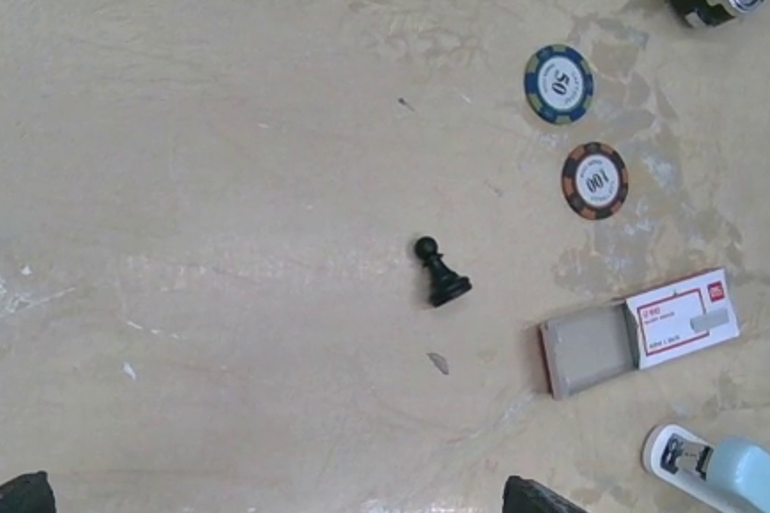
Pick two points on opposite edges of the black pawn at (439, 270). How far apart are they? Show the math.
Physical size ~ 3.1 cm
Opposite edges: (424, 239), (453, 298)
Size in the image = sqrt((453 - 424)**2 + (298 - 239)**2) = 66 px
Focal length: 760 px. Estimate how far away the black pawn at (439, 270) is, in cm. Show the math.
Depth = focal length * physical size / size in the image = 760 * 3.1 / 66 = 35.7 cm
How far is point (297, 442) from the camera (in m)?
0.352
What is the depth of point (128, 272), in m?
0.325
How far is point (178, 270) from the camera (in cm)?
33.2
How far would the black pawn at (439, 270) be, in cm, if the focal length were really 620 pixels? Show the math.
Depth = focal length * physical size / size in the image = 620 * 3.1 / 66 = 29.1 cm
